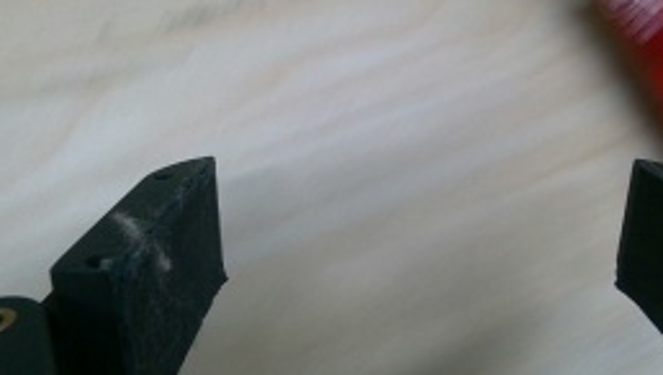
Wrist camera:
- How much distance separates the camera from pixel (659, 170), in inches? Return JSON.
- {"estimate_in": 3.4}
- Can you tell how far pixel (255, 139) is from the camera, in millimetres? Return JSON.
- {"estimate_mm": 136}
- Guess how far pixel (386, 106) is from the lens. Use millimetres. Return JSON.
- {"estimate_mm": 140}
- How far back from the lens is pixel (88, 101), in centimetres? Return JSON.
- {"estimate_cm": 14.0}
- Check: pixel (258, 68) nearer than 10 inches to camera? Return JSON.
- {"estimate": true}
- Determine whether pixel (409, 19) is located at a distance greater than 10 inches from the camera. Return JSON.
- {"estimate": false}
